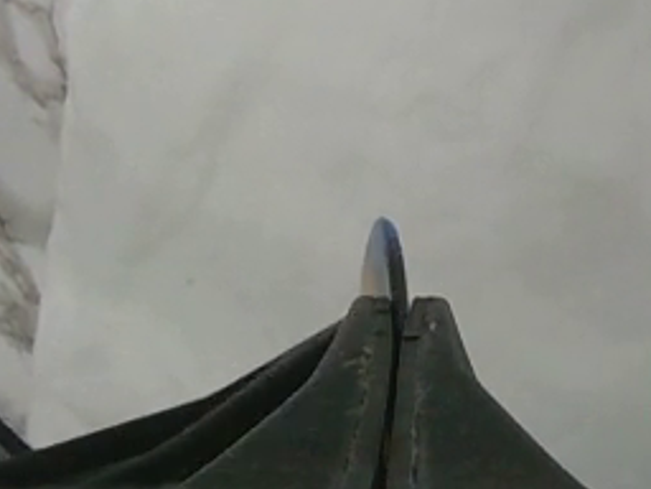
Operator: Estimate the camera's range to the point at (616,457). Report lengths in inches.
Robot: The camera is 11in from the point at (616,457).
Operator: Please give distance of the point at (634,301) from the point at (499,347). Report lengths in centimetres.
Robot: Just about 5cm.
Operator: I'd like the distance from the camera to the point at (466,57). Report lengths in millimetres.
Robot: Approximately 303mm.
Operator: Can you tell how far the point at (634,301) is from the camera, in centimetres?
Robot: That's 27cm.
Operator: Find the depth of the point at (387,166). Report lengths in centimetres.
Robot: Around 33cm.
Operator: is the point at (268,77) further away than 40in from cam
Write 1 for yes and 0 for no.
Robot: 0
